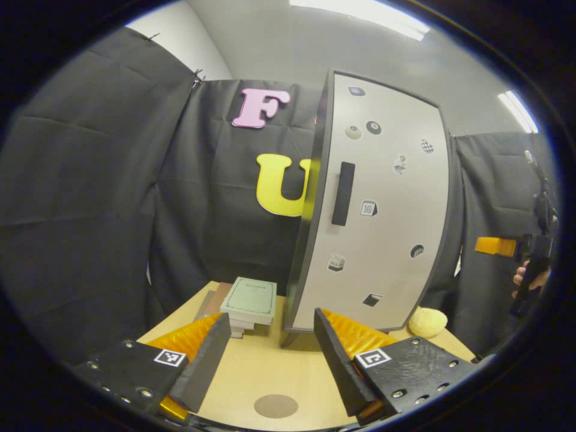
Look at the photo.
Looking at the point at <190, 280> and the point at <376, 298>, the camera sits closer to the point at <376, 298>.
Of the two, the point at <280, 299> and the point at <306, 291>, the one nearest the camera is the point at <306, 291>.
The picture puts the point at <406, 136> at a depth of 14.3in.
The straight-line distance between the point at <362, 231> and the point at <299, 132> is 28.9in.
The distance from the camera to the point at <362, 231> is 15.3in.
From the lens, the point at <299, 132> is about 35.3in away.
